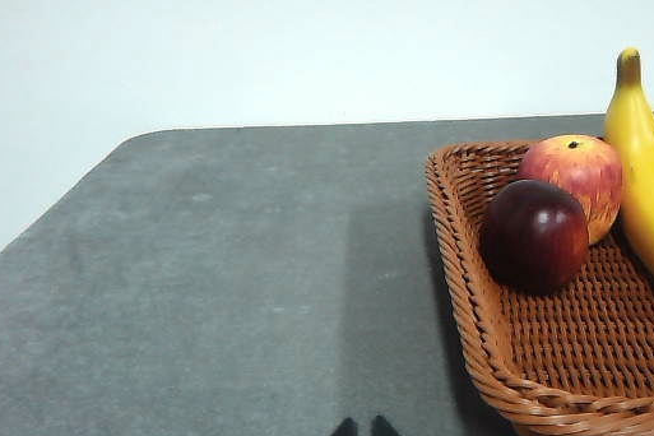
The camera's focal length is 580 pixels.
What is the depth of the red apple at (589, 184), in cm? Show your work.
True size ≈ 6.6 cm
Edge pixels: (544, 140), (617, 211)
Size in pixels = √((617 − 544)² + (211 − 140)²) = 102 px
Distance from the camera = focal length × true size / size in pixels = 580 × 6.6 / 102 = 37.5 cm
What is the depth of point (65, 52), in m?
0.673
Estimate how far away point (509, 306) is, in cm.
34.4
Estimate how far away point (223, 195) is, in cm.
53.1
